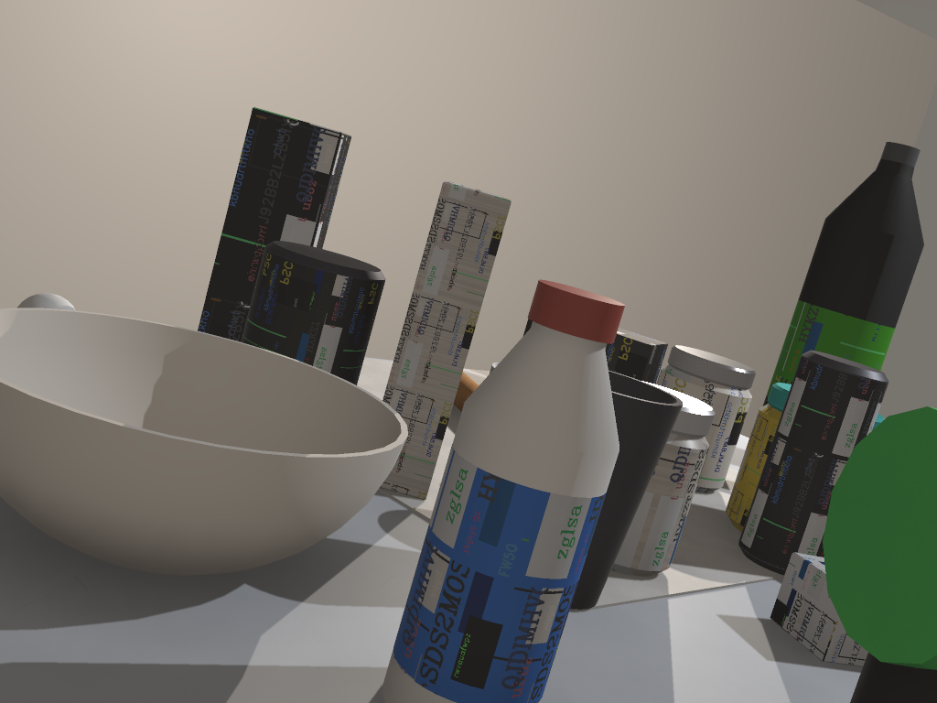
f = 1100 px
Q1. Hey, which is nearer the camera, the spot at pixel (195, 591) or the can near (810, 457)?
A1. The spot at pixel (195, 591).

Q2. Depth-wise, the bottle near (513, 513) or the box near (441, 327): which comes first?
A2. The bottle.

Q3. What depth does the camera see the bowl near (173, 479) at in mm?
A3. 369 millimetres.

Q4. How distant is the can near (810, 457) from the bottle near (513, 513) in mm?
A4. 360 millimetres.

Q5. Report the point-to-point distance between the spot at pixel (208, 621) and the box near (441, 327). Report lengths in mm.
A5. 240 millimetres.

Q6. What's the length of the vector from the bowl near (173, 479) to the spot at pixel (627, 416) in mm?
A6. 207 millimetres.

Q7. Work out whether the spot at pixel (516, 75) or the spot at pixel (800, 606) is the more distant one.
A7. The spot at pixel (516, 75).

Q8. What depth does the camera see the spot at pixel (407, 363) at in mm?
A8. 600 millimetres.

